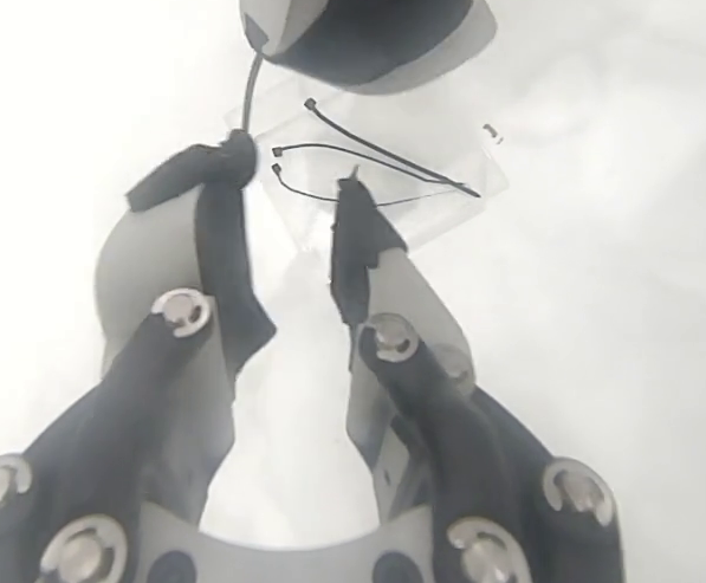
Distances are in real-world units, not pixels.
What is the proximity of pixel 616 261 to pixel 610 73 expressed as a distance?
0.09 meters

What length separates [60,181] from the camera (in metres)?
0.27

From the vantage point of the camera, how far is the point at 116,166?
0.27m

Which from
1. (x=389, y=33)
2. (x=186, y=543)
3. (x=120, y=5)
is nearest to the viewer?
(x=186, y=543)

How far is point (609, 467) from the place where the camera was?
0.884 ft

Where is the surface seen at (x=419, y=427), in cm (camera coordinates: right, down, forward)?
(0.9, 1.8, 8.1)

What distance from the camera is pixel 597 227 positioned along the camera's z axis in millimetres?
266

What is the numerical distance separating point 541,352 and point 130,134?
0.774 ft

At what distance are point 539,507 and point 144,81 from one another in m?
0.27

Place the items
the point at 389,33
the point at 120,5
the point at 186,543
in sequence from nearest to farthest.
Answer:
the point at 186,543 → the point at 389,33 → the point at 120,5

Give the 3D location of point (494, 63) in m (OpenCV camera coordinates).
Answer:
(0.071, -0.119, 0.263)

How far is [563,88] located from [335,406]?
0.19 m

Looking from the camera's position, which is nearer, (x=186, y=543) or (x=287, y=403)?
(x=186, y=543)

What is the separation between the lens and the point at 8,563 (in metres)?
0.07

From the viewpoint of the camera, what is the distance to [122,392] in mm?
81

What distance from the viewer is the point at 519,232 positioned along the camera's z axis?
26.6 cm

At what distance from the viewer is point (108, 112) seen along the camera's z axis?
0.26 metres

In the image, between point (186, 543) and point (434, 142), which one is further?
point (434, 142)

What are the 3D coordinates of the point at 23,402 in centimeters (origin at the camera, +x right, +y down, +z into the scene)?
(-17.3, 5.6, 26.9)

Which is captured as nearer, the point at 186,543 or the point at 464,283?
the point at 186,543

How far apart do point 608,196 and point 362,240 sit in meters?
0.19

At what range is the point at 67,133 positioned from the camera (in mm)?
265

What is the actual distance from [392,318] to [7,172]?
0.876 ft
